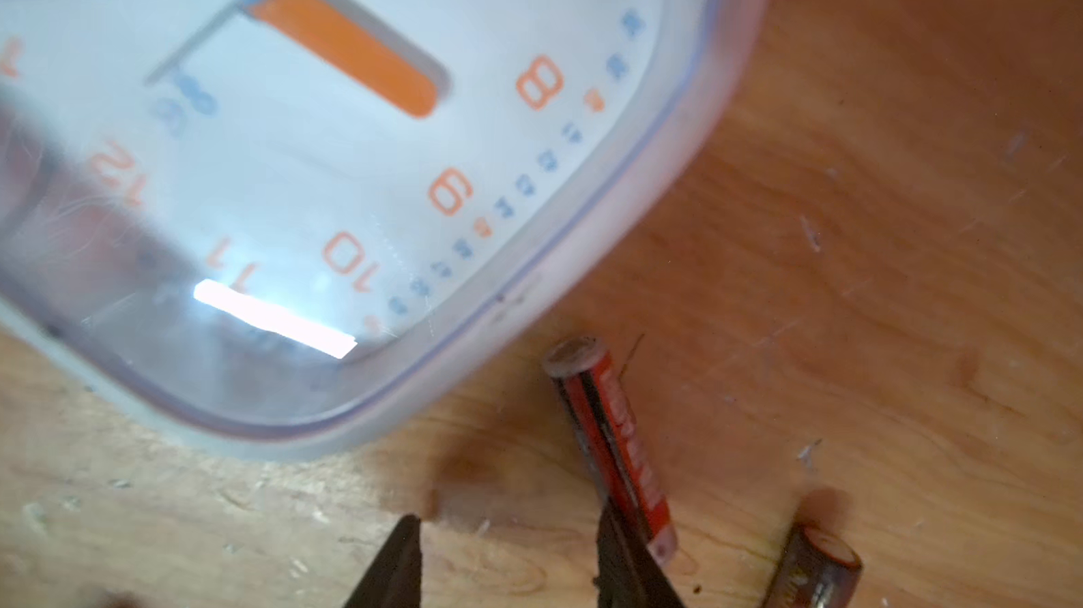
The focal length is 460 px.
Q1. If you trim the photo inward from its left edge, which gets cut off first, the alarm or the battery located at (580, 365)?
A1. The alarm

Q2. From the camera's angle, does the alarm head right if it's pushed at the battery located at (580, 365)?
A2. Yes

